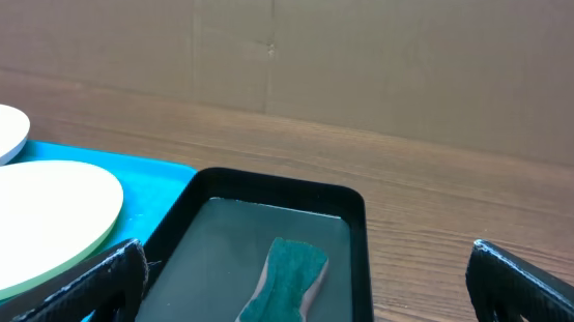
[request] By how much should the gripper move forward to bring its tips level with the white plate near [49, 202]?
[reply] 21.7 centimeters
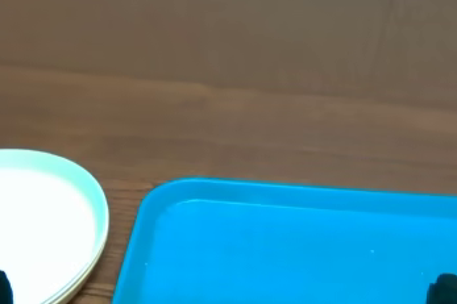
[request] By how much should the gripper move forward to bring its tips level with the tray near [278, 274]?
[reply] 16.6 centimeters
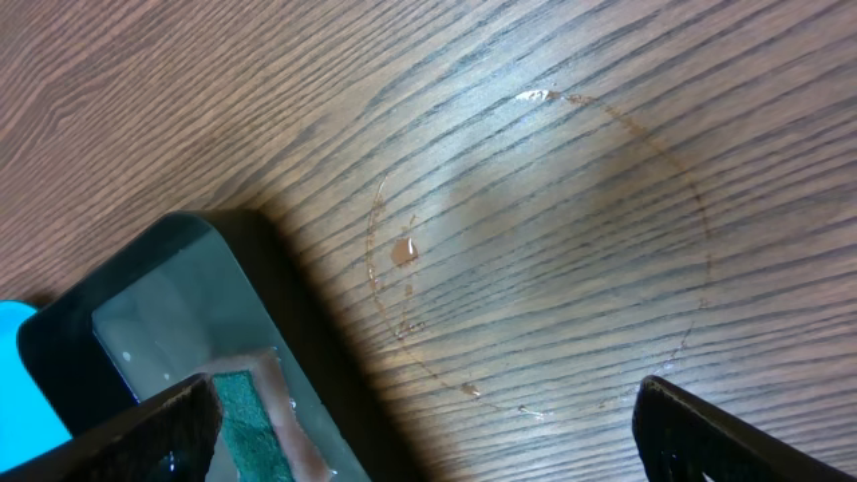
[request] By how much should the gripper move forward to bring its tips level with the coarse green sponge near [245, 430]?
[reply] 10.2 centimeters
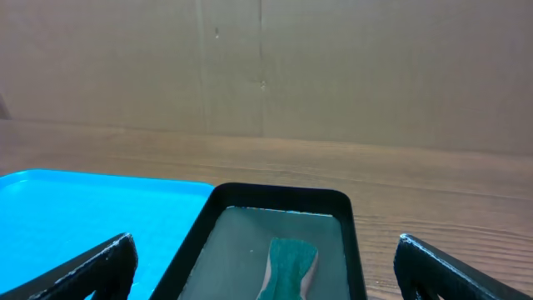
[request] By how much should the gripper move forward to bring its tips level with the green sponge near [293, 254]?
[reply] 14.5 centimeters
